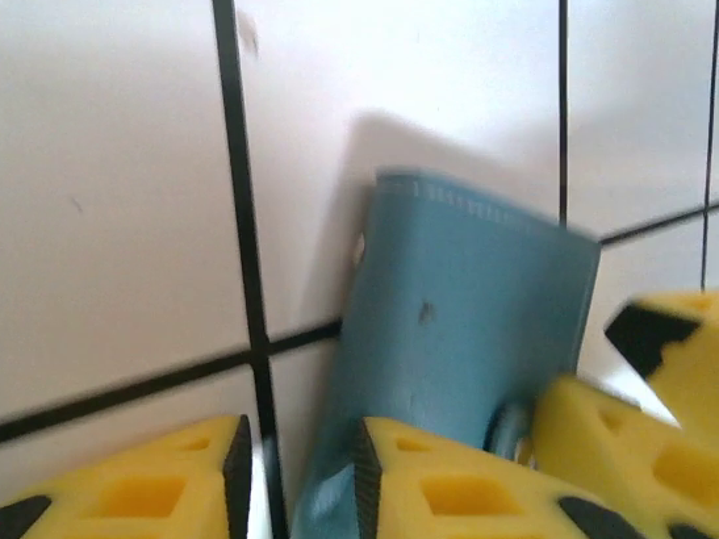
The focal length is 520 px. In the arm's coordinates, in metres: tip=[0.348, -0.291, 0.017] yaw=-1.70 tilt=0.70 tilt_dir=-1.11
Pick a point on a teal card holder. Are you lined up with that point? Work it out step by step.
Teal card holder: at (469, 314)
Where the gripper would land, going straight down: (278, 424)
Gap right in the picture ≈ 0.032 m
Gap up in the picture ≈ 0.021 m
Picture right, in the arm's axes = (cos(yaw), sin(yaw)) = (cos(-1.70), sin(-1.70)) = (-0.129, -0.992)
Picture up, in the arm's axes = (-sin(yaw), cos(yaw)) = (0.992, -0.129)
Move = gap right × picture right + gap up × picture up = 0.032 × (-0.129, -0.992) + 0.021 × (0.992, -0.129) = (0.017, -0.034) m
Target = tip + move = (0.348, -0.291) + (0.017, -0.034) = (0.365, -0.325) m
Distance to move = √(0.017² + (-0.034)²) = 0.038 m
Lined up (within 0.02 m)? 0.038 ≥ 0.02, so no
